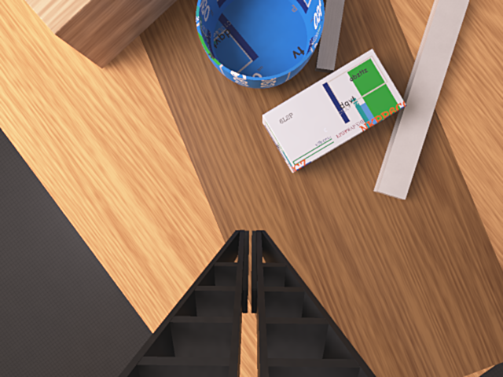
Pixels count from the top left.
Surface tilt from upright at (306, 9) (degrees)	14
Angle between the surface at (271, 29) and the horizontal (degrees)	0
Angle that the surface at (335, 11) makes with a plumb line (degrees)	90
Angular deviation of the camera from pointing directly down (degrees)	2
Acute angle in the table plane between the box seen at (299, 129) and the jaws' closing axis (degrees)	31
